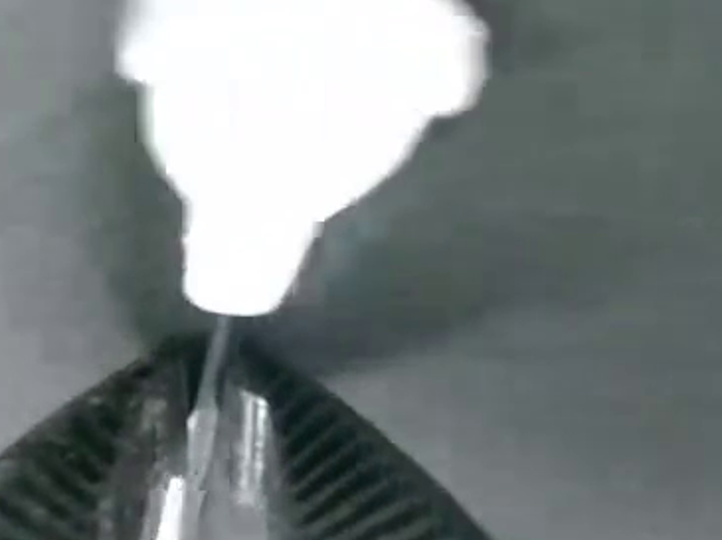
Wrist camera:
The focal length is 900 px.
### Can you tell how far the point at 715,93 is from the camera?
~9.3 cm.

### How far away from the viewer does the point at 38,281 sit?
~10.1 cm.

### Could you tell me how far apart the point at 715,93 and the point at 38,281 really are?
~7.4 cm.

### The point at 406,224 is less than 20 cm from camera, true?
Yes.

